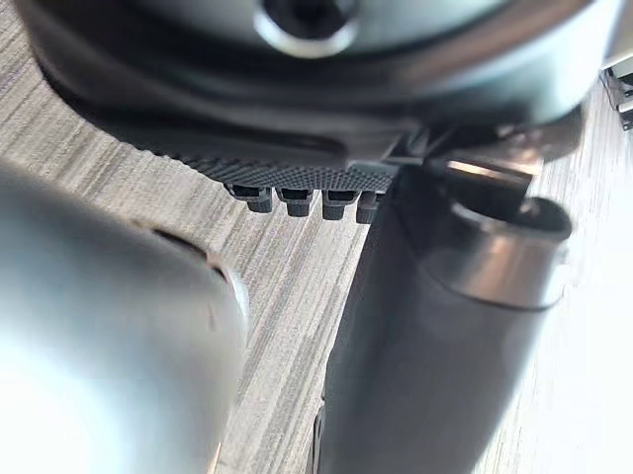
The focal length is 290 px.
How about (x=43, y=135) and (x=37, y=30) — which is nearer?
(x=37, y=30)

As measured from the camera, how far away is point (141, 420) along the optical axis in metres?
0.079

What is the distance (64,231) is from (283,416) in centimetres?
63.1

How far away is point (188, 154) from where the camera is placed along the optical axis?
0.203 ft

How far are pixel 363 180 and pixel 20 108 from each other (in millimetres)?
646

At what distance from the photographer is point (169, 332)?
0.125m

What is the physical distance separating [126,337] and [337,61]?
3.34 inches

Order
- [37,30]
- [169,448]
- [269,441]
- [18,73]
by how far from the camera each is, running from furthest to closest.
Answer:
[269,441], [18,73], [169,448], [37,30]

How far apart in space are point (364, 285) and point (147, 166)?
582 millimetres

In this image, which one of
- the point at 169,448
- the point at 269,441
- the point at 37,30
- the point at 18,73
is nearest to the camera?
the point at 37,30

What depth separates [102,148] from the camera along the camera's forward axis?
0.490 m

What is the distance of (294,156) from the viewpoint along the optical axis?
59 millimetres

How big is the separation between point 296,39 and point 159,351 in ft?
0.351

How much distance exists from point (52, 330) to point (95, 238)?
0.048 metres

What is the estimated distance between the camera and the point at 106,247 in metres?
0.100

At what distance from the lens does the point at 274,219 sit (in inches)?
24.74

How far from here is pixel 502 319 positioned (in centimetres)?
4.7

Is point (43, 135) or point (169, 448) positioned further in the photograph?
point (43, 135)

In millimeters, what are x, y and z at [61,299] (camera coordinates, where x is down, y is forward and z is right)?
(11, 68, -62)

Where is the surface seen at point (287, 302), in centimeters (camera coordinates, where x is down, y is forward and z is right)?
(11.0, 63.3, -8.9)

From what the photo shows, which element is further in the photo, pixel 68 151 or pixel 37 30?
pixel 68 151

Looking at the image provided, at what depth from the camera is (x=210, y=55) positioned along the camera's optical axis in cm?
4.4

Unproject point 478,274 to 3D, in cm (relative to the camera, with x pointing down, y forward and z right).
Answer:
(0.3, 4.5, 2.3)
